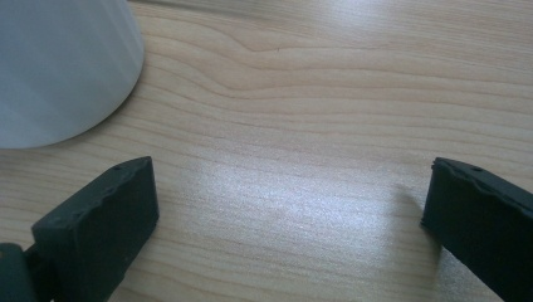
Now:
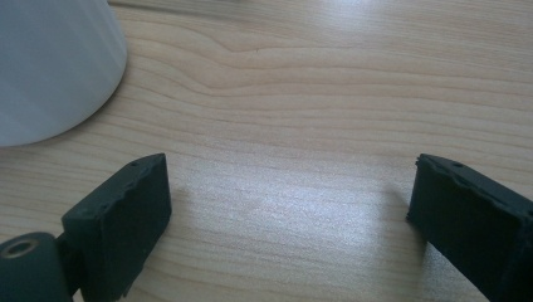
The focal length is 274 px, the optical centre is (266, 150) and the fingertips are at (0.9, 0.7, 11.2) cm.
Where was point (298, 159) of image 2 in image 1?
[324, 167]
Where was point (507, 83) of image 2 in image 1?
out of view
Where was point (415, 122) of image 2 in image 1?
[445, 129]
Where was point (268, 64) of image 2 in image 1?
[290, 65]
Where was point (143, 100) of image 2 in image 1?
[161, 101]
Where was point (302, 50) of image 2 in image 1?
[325, 51]
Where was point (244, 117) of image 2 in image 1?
[266, 121]
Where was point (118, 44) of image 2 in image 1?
[137, 43]
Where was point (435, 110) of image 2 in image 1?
[466, 116]
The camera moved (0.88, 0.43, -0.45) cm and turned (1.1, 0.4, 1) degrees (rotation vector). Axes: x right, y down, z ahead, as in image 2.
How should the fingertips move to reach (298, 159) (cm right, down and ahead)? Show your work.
In image 1: (324, 167)
Lens distortion: small
With the camera's turn undone = (324, 167) rotated by (-1.1, -0.4, -1) degrees = (322, 171)
Shift in x = 322 - 298 = 24 px
Pixels from centre = 322 - 266 = 56 px
Depth = (focal length × move right - pixels from centre × move ahead) / shift = (274 × 0.88 - 56 × (-0.45)) / 24 = (241.12 - (-25.2)) / 24 = 266.32 / 24 = 11.1 cm
Right of the camera = (x - centre x) × depth / focal length = (298 - 266) × 11.1 / 274 = 1.3 cm
Down from the camera = (y - centre y) × depth / focal length = (159 - 150) × 11.1 / 274 = 0.4 cm
From the fingertips = (right, down, depth) - fingertips = (1.3, 0.4, 11.1) - (0.9, 0.7, 11.2) = (0.4, -0.3, -0.1) cm
Would closing now pinch that exact spot? yes
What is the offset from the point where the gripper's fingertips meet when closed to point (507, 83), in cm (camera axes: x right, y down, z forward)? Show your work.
In image 1: out of view, so can't triangulate
Estimated depth ≈ 13.0 cm
Right of the camera ≈ 11.6 cm
Down from the camera ≈ -3.2 cm
From the fingertips = (right, down, depth) - fingertips = (11.6, -3.2, 13.0) - (0.9, 0.7, 11.2) = (10.7, -3.9, 1.8) cm
Would closing now pinch that exact spot? no
